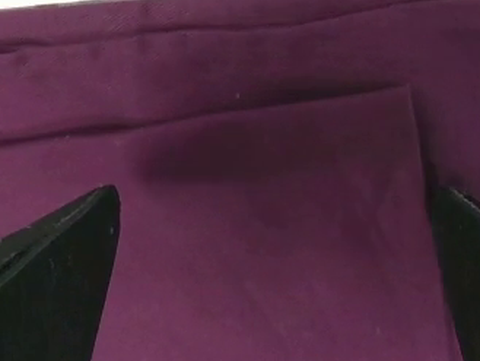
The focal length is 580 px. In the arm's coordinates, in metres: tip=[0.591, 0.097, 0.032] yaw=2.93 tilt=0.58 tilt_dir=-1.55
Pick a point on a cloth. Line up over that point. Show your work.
Cloth: at (240, 136)
Where the gripper would land: (280, 182)
Gap right in the picture: about -0.011 m
Gap up in the picture: about 0.014 m
Picture right, in the arm's axes = (cos(yaw), sin(yaw)) = (cos(2.93), sin(2.93)) = (-0.978, 0.210)
Picture up, in the arm's axes = (-sin(yaw), cos(yaw)) = (-0.210, -0.978)
Move = gap right * picture right + gap up * picture up = -0.011 * (-0.978, 0.210) + 0.014 * (-0.210, -0.978) = (0.008, -0.016) m
Target = tip + move = (0.591, 0.097) + (0.008, -0.016) = (0.599, 0.081) m
Length of the move = sqrt(0.008^2 + (-0.016)^2) = 0.018 m
Lined up before moving (within 0.02 m)? 0.018 < 0.02, so yes
